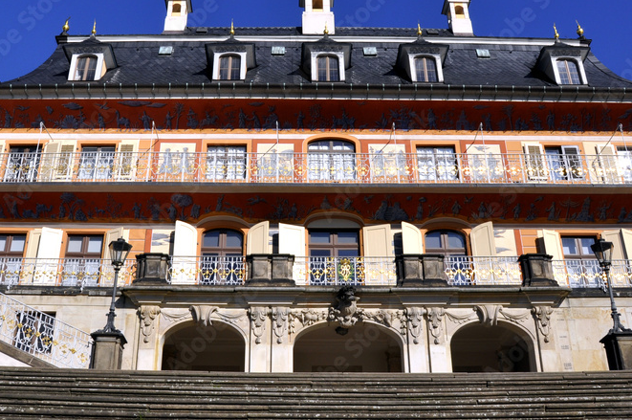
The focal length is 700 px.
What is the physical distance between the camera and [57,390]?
9645mm

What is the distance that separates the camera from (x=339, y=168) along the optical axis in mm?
21433

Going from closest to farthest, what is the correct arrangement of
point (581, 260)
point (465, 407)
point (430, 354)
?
point (465, 407)
point (430, 354)
point (581, 260)

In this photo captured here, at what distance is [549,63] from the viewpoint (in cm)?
2445

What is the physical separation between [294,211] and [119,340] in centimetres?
805

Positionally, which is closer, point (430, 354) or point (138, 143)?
point (430, 354)

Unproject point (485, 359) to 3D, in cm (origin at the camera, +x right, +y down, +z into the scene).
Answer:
(485, 428, 2066)

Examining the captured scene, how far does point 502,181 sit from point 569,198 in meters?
2.01

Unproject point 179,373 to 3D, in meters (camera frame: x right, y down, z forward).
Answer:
(-2.15, 2.57, 10.97)

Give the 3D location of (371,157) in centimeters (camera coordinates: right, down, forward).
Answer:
(172, -165, 2199)

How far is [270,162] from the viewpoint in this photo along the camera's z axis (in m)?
21.7

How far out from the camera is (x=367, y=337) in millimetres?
18737

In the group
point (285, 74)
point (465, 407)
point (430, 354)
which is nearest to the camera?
point (465, 407)

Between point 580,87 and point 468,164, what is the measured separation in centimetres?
451

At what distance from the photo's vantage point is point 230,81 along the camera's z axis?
2230 cm

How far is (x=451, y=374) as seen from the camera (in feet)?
38.3

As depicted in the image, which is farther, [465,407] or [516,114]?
[516,114]

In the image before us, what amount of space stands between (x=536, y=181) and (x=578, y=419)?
13.6 m

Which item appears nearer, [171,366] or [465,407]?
[465,407]

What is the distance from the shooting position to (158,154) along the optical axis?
21.6m

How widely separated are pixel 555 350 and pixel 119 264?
10823 mm

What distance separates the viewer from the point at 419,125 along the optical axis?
22970 millimetres

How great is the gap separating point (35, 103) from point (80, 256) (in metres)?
5.59
